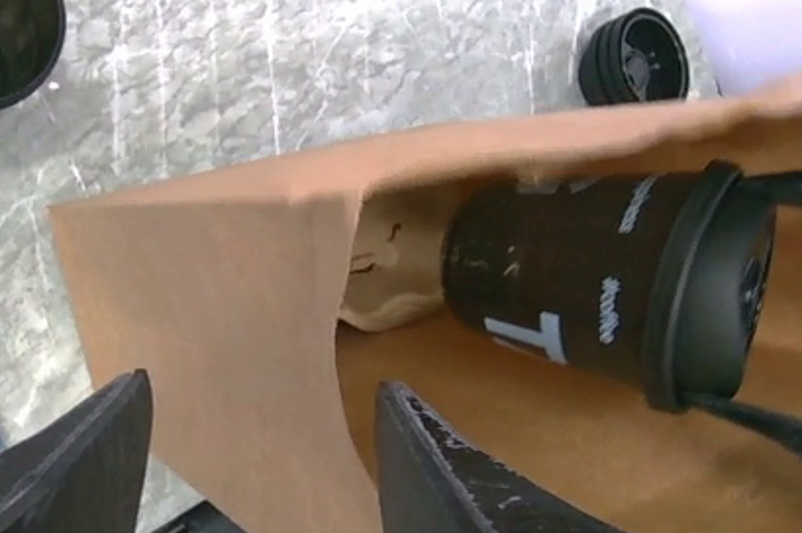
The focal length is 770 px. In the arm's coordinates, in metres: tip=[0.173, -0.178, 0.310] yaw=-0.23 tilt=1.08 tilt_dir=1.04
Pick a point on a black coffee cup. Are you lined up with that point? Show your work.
Black coffee cup: at (628, 277)
Spot straight below the gripper: (14, 389)
Gap right in the image ≈ 0.145 m
Gap up in the image ≈ 0.038 m
Image right, in the arm's axes = (cos(yaw), sin(yaw)) = (cos(-0.23), sin(-0.23)) = (0.974, -0.228)
Image up, in the arm's axes = (-sin(yaw), cos(yaw)) = (0.228, 0.974)
Move = gap right × image right + gap up × image up = 0.145 × (0.974, -0.228) + 0.038 × (0.228, 0.974) = (0.150, 0.004) m
Goal = tip + move = (0.173, -0.178) + (0.150, 0.004) = (0.323, -0.174) m
Length of the move = √(0.150² + 0.004²) = 0.150 m
Lined up (within 0.02 m)? 0.150 ≥ 0.02, so no
